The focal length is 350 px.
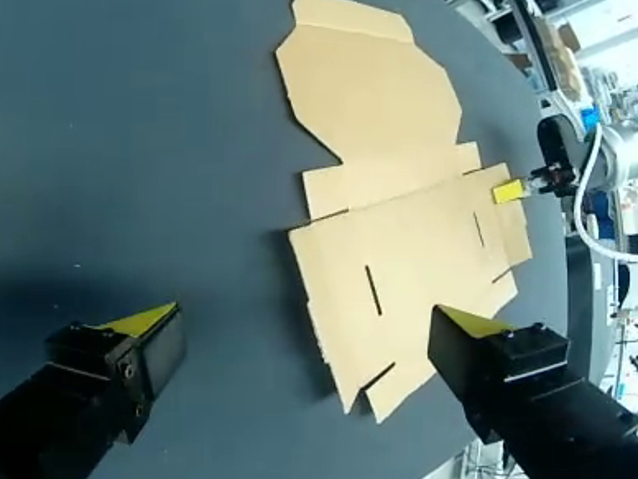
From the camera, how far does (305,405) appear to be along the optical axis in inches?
9.38

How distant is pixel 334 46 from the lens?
0.972 feet

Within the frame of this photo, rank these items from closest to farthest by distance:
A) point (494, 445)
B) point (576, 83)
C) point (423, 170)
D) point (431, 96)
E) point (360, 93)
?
point (360, 93) → point (423, 170) → point (431, 96) → point (576, 83) → point (494, 445)

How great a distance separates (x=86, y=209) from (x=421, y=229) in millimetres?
290

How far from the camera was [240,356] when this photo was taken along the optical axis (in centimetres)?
21.4

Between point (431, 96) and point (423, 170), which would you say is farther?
point (431, 96)

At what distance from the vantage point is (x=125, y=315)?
0.573 ft

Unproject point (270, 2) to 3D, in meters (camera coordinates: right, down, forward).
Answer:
(-0.043, -0.212, 0.258)

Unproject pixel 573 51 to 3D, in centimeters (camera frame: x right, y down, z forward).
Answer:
(150.8, -101.2, 138.9)

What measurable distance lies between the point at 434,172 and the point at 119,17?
33.9 centimetres

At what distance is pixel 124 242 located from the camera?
0.584 feet

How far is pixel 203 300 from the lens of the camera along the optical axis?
20.4cm

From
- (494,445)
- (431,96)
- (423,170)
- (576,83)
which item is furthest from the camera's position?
(494,445)

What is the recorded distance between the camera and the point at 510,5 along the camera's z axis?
3.927 feet

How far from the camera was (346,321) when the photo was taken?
26.7cm

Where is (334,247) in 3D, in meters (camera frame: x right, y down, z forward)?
(0.012, 0.006, 0.268)

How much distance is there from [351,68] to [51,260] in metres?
0.300

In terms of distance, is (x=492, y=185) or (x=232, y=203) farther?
(x=492, y=185)

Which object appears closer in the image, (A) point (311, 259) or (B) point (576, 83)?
(A) point (311, 259)

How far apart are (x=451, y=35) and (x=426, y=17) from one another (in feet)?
0.218

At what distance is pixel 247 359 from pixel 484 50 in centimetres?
66.6

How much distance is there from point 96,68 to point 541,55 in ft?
5.288

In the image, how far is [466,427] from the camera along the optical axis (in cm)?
36.5
